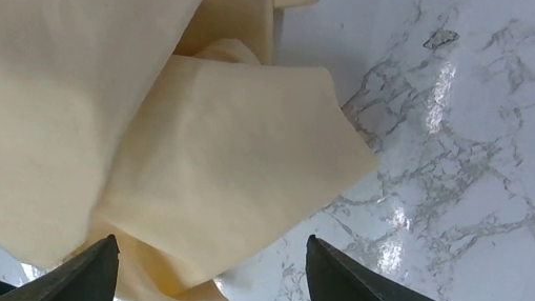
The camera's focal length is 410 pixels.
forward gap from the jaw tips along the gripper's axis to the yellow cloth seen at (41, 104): 4 cm
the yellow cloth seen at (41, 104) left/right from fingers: 6 cm left
